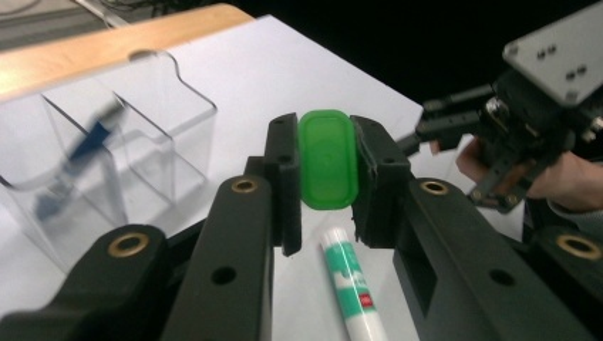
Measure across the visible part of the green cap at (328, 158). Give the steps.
True span ≈ 3.0 cm
Edges: (326, 109), (331, 209)
Span in the image = √((331 - 326)² + (209 - 109)²) = 100 px
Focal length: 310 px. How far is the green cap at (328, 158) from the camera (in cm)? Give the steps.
Distance = focal length × true span / span in the image = 310 × 3.0 / 100 = 9.3 cm
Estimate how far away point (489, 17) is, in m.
0.754
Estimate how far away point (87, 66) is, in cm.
37.0
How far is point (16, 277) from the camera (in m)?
0.195
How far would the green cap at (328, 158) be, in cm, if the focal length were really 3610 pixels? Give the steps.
Distance = focal length × true span / span in the image = 3610 × 3.0 / 100 = 108.3 cm
